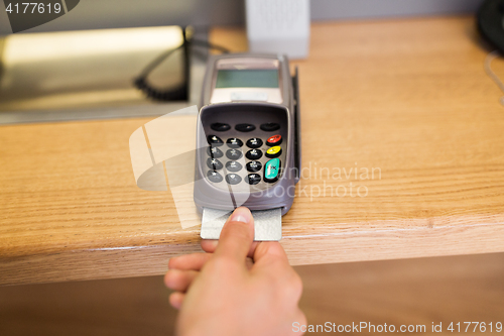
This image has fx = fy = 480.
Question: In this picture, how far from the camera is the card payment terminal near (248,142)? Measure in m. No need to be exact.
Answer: 0.43 metres

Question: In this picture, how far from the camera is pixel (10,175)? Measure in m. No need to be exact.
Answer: 0.46 metres

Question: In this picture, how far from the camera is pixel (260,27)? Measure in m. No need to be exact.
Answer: 0.60 metres

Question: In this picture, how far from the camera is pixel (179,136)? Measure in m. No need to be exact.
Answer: 0.50 metres

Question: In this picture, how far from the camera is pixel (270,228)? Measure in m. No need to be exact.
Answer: 0.40 metres

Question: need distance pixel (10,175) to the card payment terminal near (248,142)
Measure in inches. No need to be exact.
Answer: 9 inches

